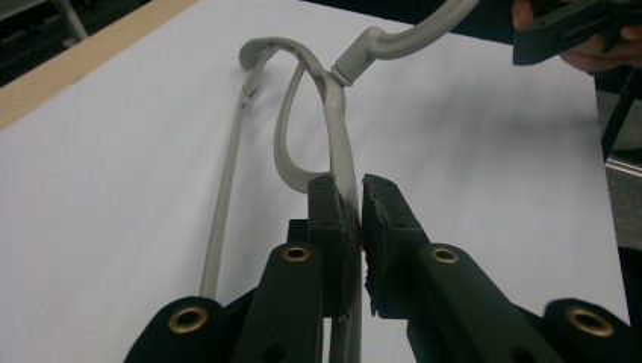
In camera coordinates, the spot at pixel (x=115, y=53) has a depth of 40.5 centimetres.
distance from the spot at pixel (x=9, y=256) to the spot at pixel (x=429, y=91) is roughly 37.7 centimetres
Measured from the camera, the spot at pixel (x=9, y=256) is 22.3 centimetres away.
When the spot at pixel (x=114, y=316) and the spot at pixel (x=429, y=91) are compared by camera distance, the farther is the spot at pixel (x=429, y=91).
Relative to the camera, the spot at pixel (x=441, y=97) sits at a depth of 33.9 centimetres.
